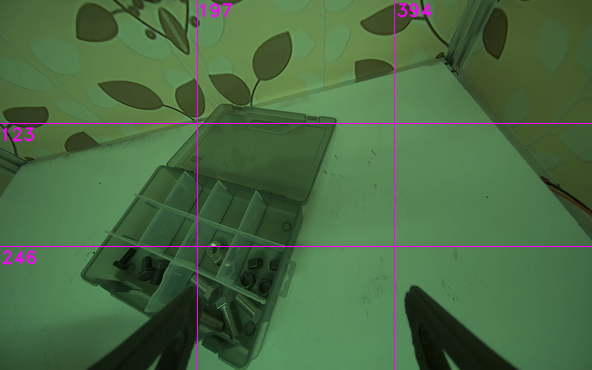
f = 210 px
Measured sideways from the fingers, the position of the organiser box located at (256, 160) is 0.091 m left.
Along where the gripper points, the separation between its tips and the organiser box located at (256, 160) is 0.333 m.
